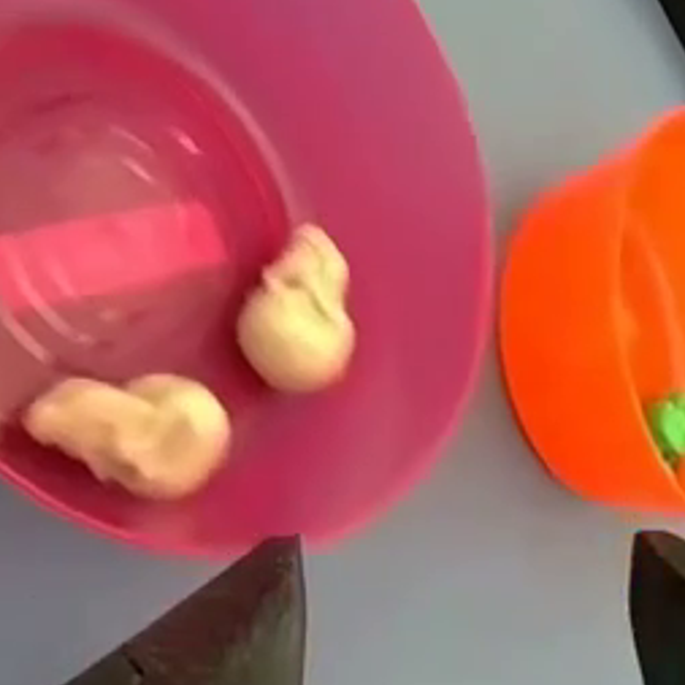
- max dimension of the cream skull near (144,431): 1.3 in.
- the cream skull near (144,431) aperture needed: 0.7 in.
